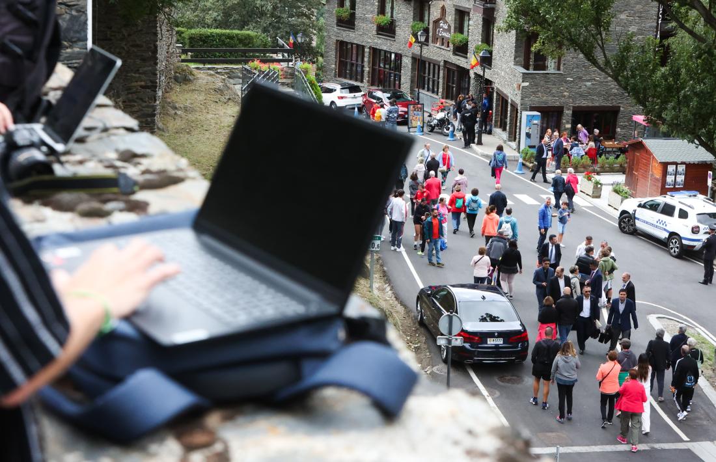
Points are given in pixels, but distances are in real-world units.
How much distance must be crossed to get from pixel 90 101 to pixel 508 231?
18023 mm

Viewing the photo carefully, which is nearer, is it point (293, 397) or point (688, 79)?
point (293, 397)

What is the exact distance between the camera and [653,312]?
2145 centimetres

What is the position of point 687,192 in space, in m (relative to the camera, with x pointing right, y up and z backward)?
(9.73, 1.15, -28.81)

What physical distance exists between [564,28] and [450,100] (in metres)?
29.0

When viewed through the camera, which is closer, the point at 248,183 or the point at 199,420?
the point at 199,420

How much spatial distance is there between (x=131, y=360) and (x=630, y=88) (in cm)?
2100

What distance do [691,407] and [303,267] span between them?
16.1 m

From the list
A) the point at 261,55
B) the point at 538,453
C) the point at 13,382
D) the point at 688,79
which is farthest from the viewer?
the point at 261,55

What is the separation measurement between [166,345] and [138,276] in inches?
7.8

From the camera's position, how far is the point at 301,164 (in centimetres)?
270

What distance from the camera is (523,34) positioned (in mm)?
24375

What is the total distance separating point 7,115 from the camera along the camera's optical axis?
4336mm

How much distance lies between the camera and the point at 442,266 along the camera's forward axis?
77.7 ft

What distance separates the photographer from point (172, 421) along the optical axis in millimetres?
2246

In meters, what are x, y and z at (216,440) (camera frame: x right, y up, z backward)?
(-0.32, -0.48, -2.22)

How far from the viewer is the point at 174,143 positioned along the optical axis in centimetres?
2198

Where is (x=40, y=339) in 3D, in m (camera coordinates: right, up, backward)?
(-0.59, -0.20, -1.80)

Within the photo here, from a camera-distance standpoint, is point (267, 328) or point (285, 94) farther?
point (285, 94)

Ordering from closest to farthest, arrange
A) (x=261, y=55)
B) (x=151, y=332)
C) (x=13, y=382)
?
(x=13, y=382), (x=151, y=332), (x=261, y=55)

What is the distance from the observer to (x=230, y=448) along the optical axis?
219 cm

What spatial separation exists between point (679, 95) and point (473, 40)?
2696cm

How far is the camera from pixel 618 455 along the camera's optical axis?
15.1 m
